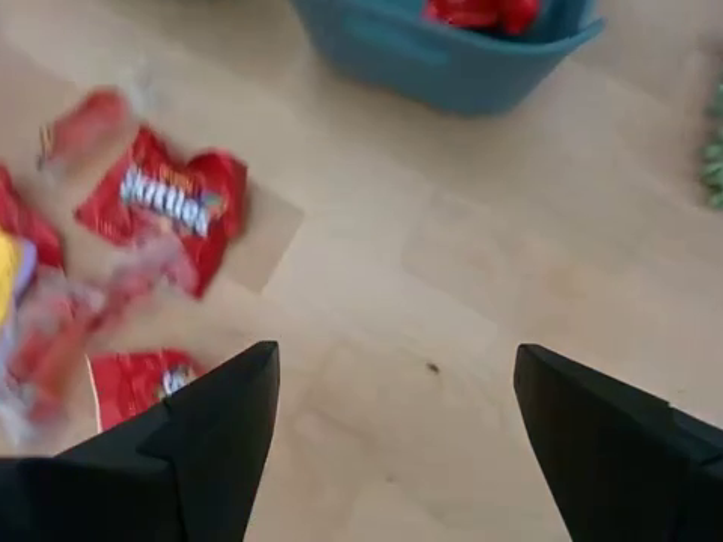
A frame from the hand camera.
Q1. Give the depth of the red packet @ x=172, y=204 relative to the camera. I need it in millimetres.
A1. 236 mm

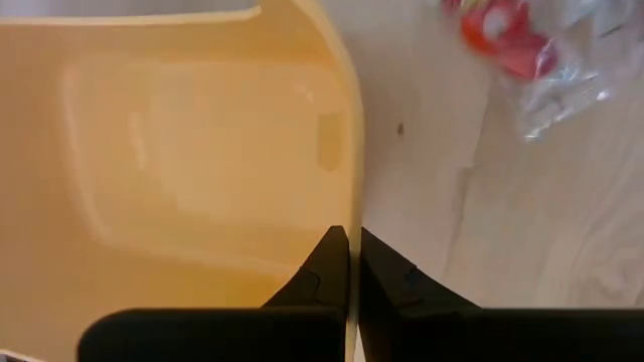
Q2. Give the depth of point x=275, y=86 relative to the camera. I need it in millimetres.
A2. 162 mm

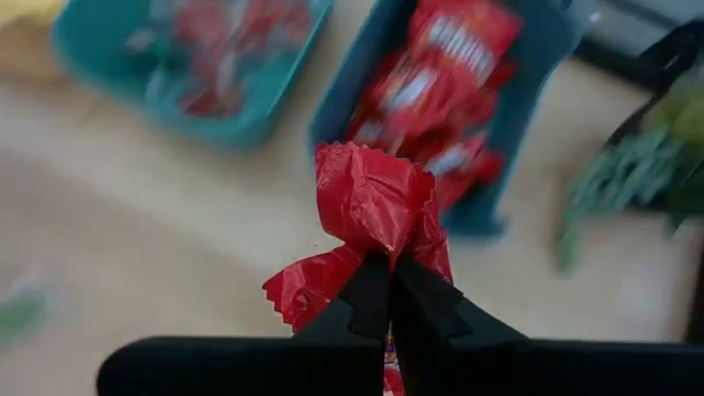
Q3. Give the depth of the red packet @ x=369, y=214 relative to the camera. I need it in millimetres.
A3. 102 mm

